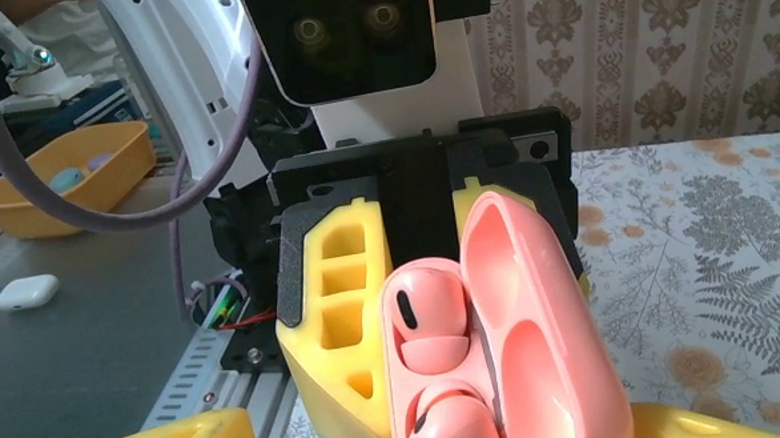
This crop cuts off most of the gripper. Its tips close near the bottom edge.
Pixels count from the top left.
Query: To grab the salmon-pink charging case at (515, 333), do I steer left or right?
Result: That's right.
